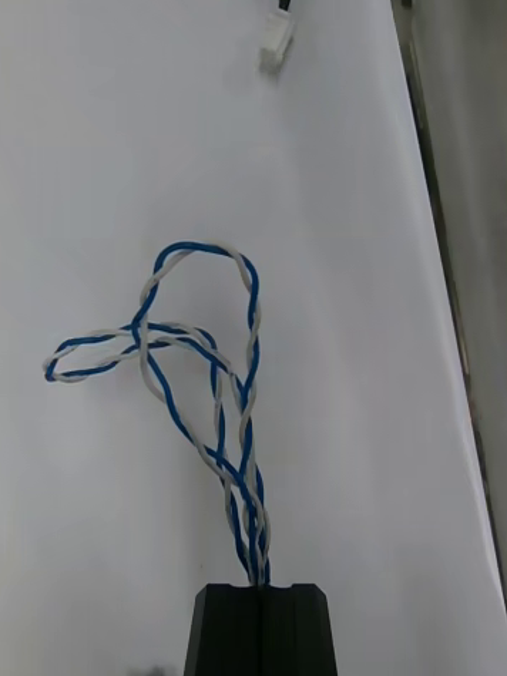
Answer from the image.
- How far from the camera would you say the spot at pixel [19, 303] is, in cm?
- ~13.0 cm.
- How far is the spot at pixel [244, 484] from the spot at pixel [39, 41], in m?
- ~0.109 m.
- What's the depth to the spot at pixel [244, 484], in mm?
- ~142 mm.
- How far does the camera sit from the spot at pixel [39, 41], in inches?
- ~4.4 in.
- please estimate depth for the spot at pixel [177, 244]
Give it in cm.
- ~12.3 cm.
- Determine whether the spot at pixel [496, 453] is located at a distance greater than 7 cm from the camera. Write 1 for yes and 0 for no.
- 1
